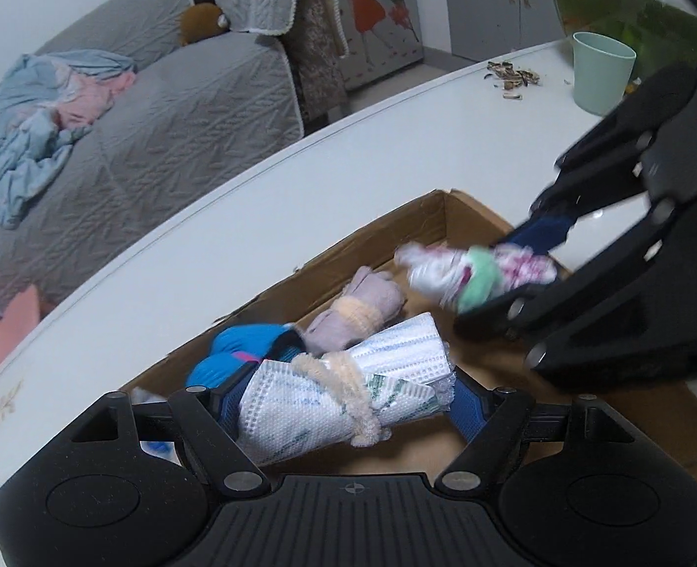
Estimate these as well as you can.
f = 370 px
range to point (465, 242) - 213 mm
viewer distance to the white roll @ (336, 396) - 123 mm
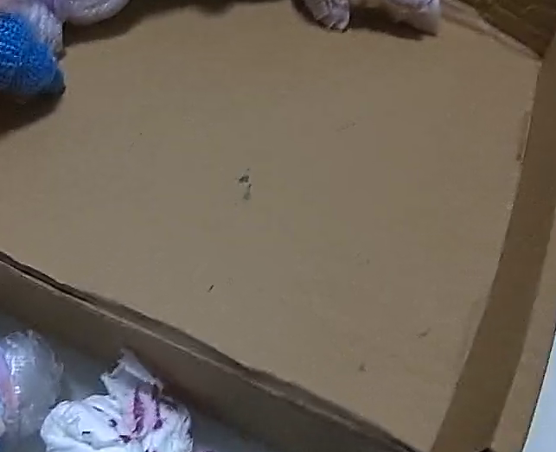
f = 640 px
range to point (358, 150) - 215 mm
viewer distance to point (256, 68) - 232 mm
